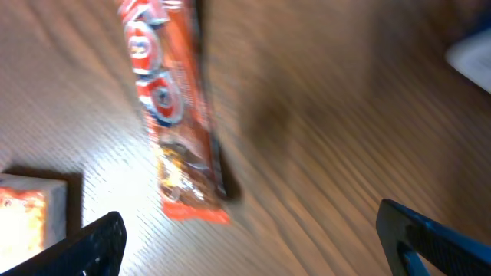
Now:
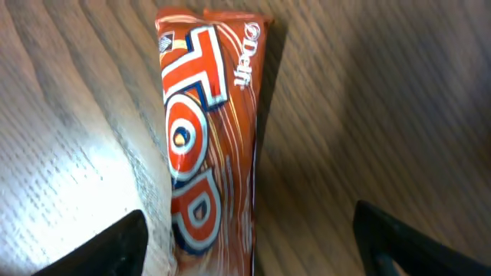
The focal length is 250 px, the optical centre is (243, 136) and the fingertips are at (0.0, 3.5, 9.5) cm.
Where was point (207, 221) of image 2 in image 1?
[170, 105]
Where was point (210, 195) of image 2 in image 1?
[171, 88]
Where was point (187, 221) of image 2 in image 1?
[155, 102]
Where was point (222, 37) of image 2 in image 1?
out of view
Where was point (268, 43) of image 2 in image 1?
out of view
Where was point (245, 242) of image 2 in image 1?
[205, 123]
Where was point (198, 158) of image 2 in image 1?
[153, 62]
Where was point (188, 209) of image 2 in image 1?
[154, 94]
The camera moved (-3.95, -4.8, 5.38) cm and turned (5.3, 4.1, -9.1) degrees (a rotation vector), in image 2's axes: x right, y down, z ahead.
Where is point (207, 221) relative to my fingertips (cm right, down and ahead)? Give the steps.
Same point in image 1: (170, 105)
Lens distortion: small
Without the rotation = (170, 105) rotated by (-5.3, -4.1, 9.1) degrees = (155, 115)
Shift in y = 115 - 221 = -106 px
Pixels from centre = 115 - 136 = -21 px
Depth = (focal length · move down - pixels from centre · move ahead) / shift = (250 · (-4.8) - (-21) · 5.38) / (-106) = (-1200 - (-112.98)) / (-106) = -1087.02 / (-106) = 10.3 cm
Right of the camera = (x - centre x) · depth / focal length = (207 - 243) · 10.3 / 250 = -1.5 cm
Down from the camera = (y - centre y) · depth / focal length = (221 - 136) · 10.3 / 250 = 3.5 cm
From the fingertips = (right, down, depth) - fingertips = (-1.5, 3.5, 10.3) - (0.0, 3.5, 9.5) = (-1.5, 0.0, 0.8) cm
Is that point where the fingertips would close? maybe
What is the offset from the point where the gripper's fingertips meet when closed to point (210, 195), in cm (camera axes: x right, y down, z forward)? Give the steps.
Same point in image 1: (171, 88)
Lens distortion: small
Without the rotation = (171, 88) rotated by (-5.3, -4.1, 9.1) degrees = (159, 99)
Shift in y = 99 - 195 = -96 px
Pixels from centre = 99 - 136 = -37 px
Depth = (focal length · move down - pixels from centre · move ahead) / shift = (250 · (-4.8) - (-37) · 5.38) / (-96) = (-1200 - (-199.06)) / (-96) = -1000.94 / (-96) = 10.4 cm
Right of the camera = (x - centre x) · depth / focal length = (210 - 243) · 10.4 / 250 = -1.4 cm
Down from the camera = (y - centre y) · depth / focal length = (195 - 136) · 10.4 / 250 = 2.5 cm
From the fingertips = (right, down, depth) - fingertips = (-1.4, 2.5, 10.4) - (0.0, 3.5, 9.5) = (-1.4, -1.0, 0.9) cm
Is that point where the fingertips would close? maybe
